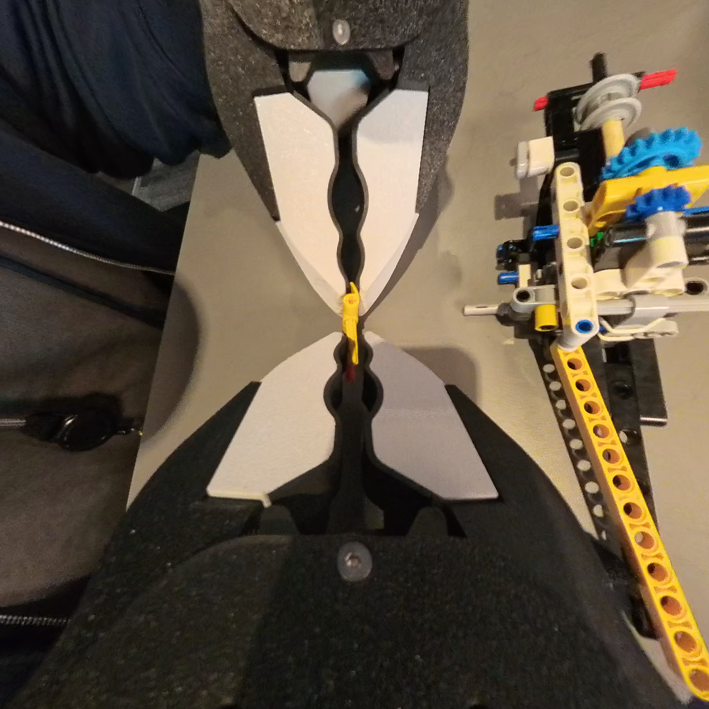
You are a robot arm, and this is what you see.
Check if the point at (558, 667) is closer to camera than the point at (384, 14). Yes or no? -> yes
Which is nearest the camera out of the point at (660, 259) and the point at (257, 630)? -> point at (257, 630)
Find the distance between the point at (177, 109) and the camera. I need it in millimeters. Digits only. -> 221
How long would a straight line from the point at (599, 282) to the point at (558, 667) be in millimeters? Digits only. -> 106
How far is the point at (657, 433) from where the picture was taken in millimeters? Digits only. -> 114
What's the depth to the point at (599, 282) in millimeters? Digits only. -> 101
